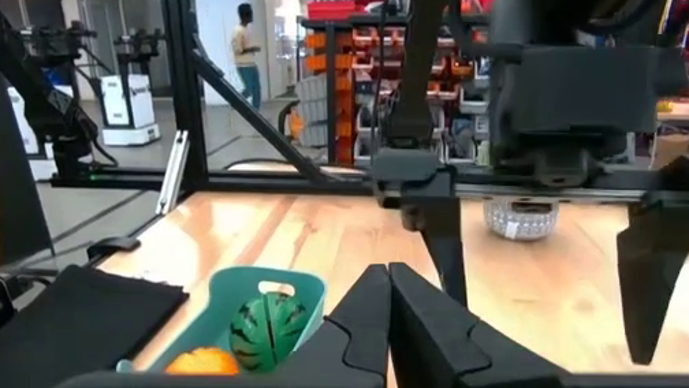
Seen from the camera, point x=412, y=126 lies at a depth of 52.7 cm.
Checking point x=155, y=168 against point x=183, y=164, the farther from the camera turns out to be point x=155, y=168.
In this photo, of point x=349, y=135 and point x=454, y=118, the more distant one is point x=349, y=135.
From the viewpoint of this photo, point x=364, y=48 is 228.5 cm away.
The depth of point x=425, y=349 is 6.9 cm.
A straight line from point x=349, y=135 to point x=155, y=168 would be 179.1 cm long.
